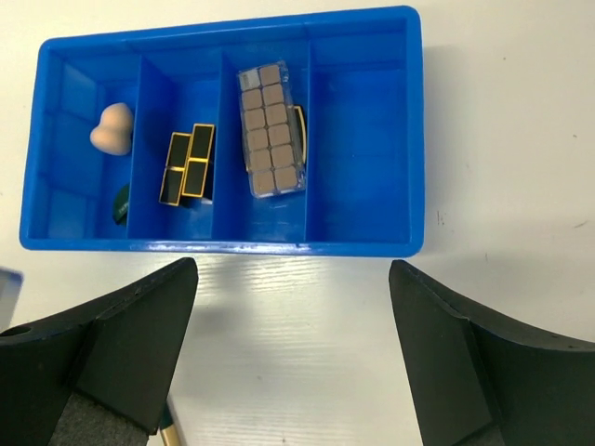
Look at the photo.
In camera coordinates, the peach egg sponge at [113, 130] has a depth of 14.6 inches.
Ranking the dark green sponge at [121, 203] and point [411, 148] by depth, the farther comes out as the dark green sponge at [121, 203].
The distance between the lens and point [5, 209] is 16.7 inches.
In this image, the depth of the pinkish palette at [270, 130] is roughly 13.4 inches.
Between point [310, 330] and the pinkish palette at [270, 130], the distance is 7.6 inches.
